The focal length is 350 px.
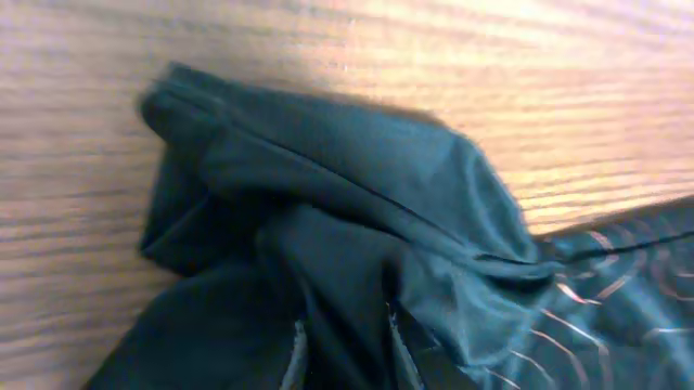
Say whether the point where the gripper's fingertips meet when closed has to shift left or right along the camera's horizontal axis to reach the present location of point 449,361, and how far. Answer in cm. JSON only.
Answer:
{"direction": "right", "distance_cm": 1.9}

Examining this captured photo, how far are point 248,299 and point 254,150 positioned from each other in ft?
0.156

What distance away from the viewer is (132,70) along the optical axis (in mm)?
112

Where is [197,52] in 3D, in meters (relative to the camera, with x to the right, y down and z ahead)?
(-0.052, -0.049, 0.119)

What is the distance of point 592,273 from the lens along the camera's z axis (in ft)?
0.511

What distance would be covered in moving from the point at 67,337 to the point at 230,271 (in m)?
0.047

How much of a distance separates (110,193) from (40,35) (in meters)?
0.052

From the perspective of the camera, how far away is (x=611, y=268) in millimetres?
159

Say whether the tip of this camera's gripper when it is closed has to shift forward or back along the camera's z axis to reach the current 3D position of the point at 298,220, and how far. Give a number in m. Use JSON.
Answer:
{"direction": "forward", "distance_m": 0.021}

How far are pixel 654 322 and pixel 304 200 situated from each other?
17.3cm

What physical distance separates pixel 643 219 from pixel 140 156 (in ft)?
0.733

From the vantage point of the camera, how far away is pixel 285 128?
121 mm

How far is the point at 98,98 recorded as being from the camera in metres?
0.108

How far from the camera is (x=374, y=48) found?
141 millimetres

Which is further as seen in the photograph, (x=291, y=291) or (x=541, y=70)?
(x=541, y=70)

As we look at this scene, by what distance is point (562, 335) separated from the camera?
14.7 centimetres

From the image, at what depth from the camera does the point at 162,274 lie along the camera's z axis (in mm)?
106

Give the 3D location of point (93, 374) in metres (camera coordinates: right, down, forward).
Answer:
(-0.073, 0.051, 0.099)

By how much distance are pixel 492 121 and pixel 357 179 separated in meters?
0.071

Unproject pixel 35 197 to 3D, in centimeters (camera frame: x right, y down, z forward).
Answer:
(-9.0, 0.1, 10.0)

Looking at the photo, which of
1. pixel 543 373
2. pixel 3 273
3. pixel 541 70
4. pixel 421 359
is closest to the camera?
pixel 421 359

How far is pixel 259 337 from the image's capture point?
10.8cm

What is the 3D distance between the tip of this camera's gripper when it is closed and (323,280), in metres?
0.018

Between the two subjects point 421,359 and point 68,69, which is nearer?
point 421,359

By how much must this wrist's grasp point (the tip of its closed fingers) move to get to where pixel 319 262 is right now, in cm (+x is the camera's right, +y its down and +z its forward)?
(-0.9, -1.2, 1.7)

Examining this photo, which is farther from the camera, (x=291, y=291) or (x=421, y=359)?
(x=291, y=291)

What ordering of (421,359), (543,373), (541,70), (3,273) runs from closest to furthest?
1. (421,359)
2. (3,273)
3. (543,373)
4. (541,70)
